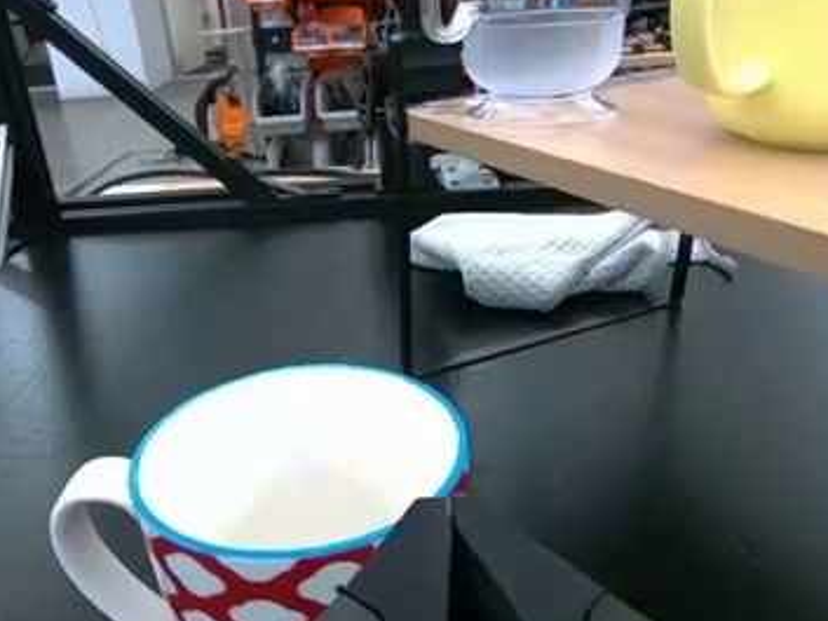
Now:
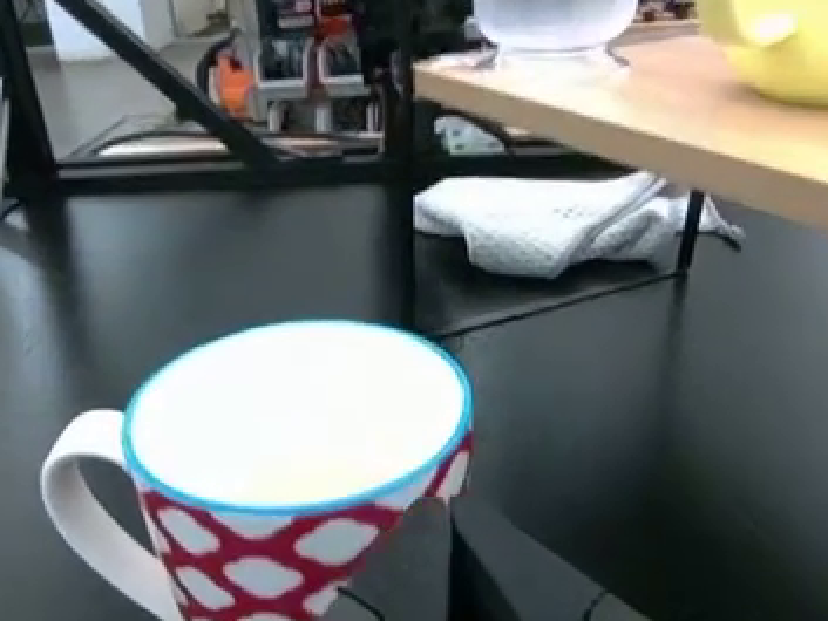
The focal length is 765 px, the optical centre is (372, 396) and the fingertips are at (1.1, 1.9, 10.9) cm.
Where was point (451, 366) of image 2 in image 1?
[446, 408]
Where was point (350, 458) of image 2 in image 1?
[349, 499]
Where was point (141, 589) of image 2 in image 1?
out of view
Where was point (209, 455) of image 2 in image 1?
[214, 499]
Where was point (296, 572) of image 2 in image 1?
[299, 613]
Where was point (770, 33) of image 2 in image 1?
[746, 85]
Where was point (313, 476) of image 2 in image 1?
[313, 519]
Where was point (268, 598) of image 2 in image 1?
out of view
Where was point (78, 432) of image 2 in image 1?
[87, 478]
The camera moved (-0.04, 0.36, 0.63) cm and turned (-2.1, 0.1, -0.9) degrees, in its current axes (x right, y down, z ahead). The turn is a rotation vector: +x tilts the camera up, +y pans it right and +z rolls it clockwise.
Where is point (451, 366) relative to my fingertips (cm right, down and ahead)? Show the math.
In image 1: (446, 408)
Lens distortion: small
With the camera's turn undone = (446, 408) rotated by (2.1, -0.1, 0.9) degrees = (445, 381)
Parallax in y = 381 - 366 = 15 px
Pixels from centre = 381 - 396 = -15 px
Depth = (focal length · move down - pixels from centre · move ahead) / parallax = (765 · 0.36 - (-15) · 0.63) / 15 = (275.4 - (-9.45)) / 15 = 284.85 / 15 = 19.0 cm
Right of the camera = (x - centre x) · depth / focal length = (451 - 372) · 19.0 / 765 = 2.0 cm
Down from the camera = (y - centre y) · depth / focal length = (366 - 396) · 19.0 / 765 = -0.7 cm
From the fingertips = (right, down, depth) - fingertips = (2.0, -0.7, 19.0) - (1.1, 1.9, 10.9) = (0.9, -2.6, 8.1) cm
Would the fingertips close on that exact spot? no
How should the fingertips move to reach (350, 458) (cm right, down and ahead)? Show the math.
In image 1: (349, 499)
Lens distortion: small
With the camera's turn undone = (349, 499) rotated by (2.1, -0.1, 0.9) degrees = (346, 470)
Parallax in y = 470 - 458 = 12 px
Pixels from centre = 470 - 396 = 74 px
Depth = (focal length · move down - pixels from centre · move ahead) / parallax = (765 · 0.36 - 74 · 0.63) / 12 = (275.4 - 46.62) / 12 = 228.78 / 12 = 19.1 cm
Right of the camera = (x - centre x) · depth / focal length = (350 - 372) · 19.1 / 765 = -0.5 cm
Down from the camera = (y - centre y) · depth / focal length = (458 - 396) · 19.1 / 765 = 1.5 cm
From the fingertips = (right, down, depth) - fingertips = (-0.5, 1.5, 19.1) - (1.1, 1.9, 10.9) = (-1.6, -0.4, 8.2) cm
Would the fingertips close on that exact spot? no
